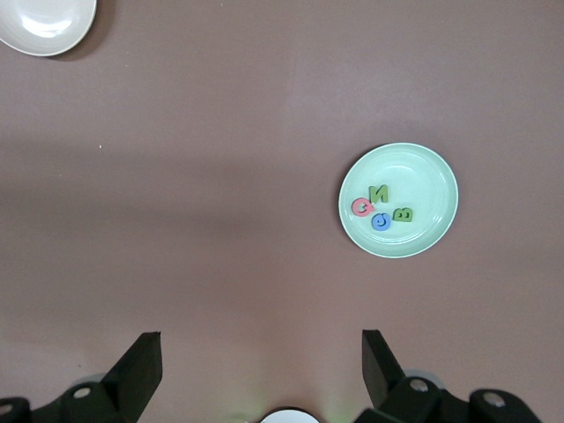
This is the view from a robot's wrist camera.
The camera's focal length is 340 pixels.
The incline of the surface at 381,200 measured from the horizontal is 4 deg.
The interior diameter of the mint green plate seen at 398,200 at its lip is 187 millimeters.
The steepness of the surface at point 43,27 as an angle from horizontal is 0 deg.
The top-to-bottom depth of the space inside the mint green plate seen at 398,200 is 20 millimeters.
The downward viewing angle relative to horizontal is 76 deg.
